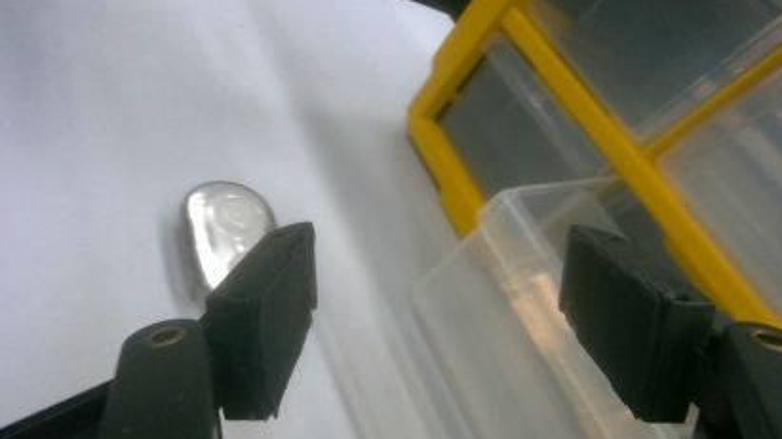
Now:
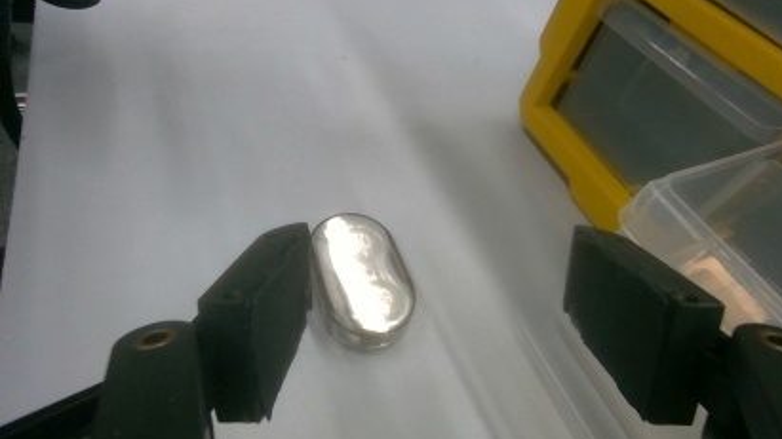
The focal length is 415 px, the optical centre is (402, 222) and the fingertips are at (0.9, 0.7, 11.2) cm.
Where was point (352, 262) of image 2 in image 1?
[227, 231]
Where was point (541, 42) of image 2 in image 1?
[433, 61]
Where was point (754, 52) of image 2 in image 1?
[587, 108]
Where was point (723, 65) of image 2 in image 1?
[567, 114]
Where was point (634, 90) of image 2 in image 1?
[502, 120]
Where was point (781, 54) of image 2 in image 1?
[603, 114]
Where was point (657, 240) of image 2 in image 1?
[501, 247]
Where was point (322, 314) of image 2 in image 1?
[187, 280]
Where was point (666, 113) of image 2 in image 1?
[524, 144]
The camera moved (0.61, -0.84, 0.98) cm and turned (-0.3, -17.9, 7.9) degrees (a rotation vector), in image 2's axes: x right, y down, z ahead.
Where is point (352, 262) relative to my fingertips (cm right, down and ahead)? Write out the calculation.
Match in image 1: (227, 231)
Lens distortion: small
Without the rotation = (227, 231) rotated by (0.3, 17.9, -7.9) degrees = (368, 242)
Shift in y = 242 − 262 = -20 px
Pixels from centre = 242 − 222 = 20 px
Depth = (focal length × move down − pixels from centre × move ahead) / shift = (415 × (-0.84) − 20 × 0.98) / (-20) = (-348.6 − 19.6) / (-20) = -368.2 / (-20) = 18.4 cm
Right of the camera = (x − centre x) × depth / focal length = (352 − 402) × 18.4 / 415 = -2.2 cm
Down from the camera = (y − centre y) × depth / focal length = (262 − 222) × 18.4 / 415 = 1.8 cm
From the fingertips = (right, down, depth) − fingertips = (-2.2, 1.8, 18.4) − (0.9, 0.7, 11.2) = (-3.1, 1.1, 7.2) cm
Between the fingers? no
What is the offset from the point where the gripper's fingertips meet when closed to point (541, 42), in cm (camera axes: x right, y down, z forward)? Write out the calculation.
Match in image 1: (433, 61)
Lens distortion: small
Without the rotation = (433, 61) rotated by (0.3, 17.9, -7.9) degrees = (546, 35)
Shift in y = 35 − 42 = -7 px, too small to triangulate
Depth ≈ 26.3 cm
Right of the camera = (x − centre x) × depth / focal length = (541 − 402) × 26.3 / 415 = 8.8 cm
Down from the camera = (y − centre y) × depth / focal length = (42 − 222) × 26.3 / 415 = -11.4 cm
From the fingertips = (right, down, depth) − fingertips = (8.8, -11.4, 26.3) − (0.9, 0.7, 11.2) = (7.9, -12.1, 15.1) cm
Between the fingers? no
